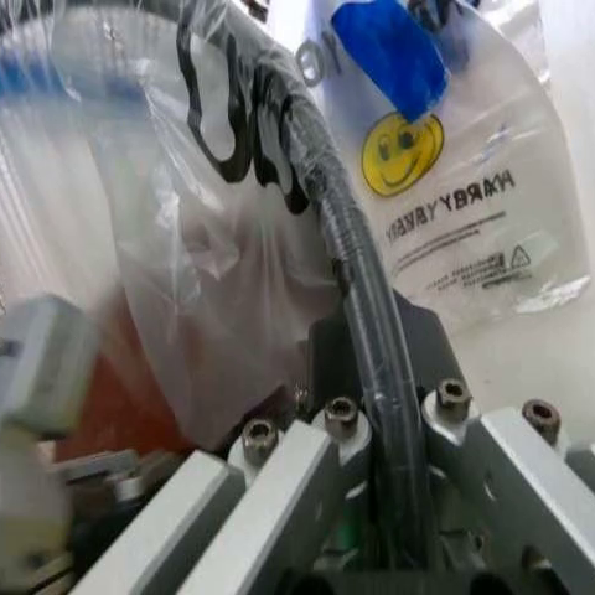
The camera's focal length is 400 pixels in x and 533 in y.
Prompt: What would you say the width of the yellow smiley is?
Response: 0.090 meters.

